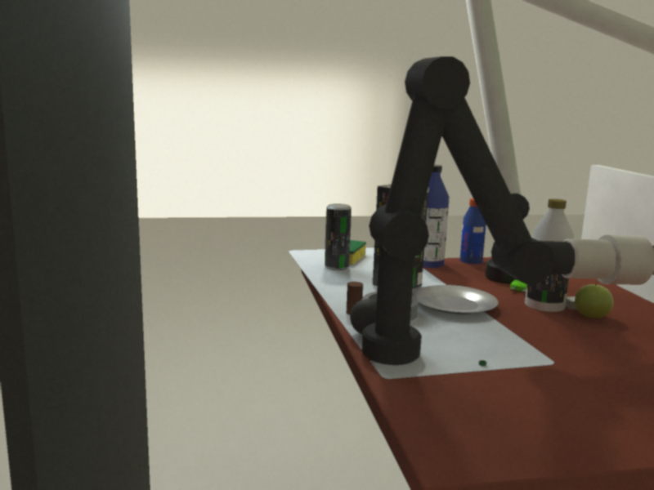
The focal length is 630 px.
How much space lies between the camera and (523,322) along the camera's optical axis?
105.4 cm

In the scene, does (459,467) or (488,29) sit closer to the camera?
(459,467)

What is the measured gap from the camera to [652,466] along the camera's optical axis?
0.652m

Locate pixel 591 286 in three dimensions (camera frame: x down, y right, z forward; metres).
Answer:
(0.070, 0.451, 1.075)

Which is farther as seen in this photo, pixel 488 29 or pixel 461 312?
pixel 488 29

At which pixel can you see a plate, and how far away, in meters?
(455, 299), 1.146 meters

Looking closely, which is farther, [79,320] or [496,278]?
[496,278]

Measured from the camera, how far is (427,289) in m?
1.169

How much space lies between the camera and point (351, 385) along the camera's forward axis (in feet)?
8.172

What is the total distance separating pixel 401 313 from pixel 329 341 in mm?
2079

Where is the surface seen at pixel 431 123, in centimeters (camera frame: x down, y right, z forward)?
(-15.6, 13.4, 81.2)

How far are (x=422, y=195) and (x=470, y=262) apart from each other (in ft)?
1.982

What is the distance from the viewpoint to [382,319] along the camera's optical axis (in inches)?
34.57

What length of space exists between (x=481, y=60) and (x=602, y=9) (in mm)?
234

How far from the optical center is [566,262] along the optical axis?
91.0cm

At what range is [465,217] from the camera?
1.393m

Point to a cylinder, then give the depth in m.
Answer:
[353,295], 1.050 m

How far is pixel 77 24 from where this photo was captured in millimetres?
712

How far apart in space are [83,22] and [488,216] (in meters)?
0.578
